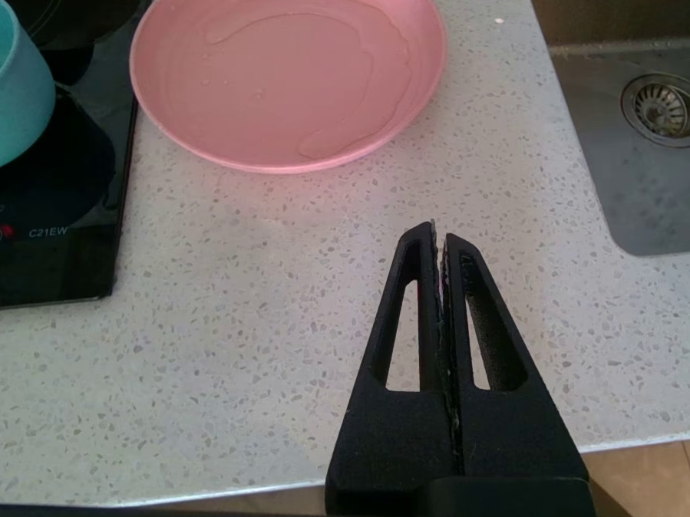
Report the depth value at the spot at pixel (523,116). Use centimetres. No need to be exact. 34 cm
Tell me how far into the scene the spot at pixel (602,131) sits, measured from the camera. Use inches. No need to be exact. 23 in
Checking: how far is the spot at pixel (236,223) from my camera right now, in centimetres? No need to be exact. 31 cm
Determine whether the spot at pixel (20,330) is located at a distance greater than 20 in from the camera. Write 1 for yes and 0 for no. 0
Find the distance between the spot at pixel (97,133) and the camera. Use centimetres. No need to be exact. 34 cm
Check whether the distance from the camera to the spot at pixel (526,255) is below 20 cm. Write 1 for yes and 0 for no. 0
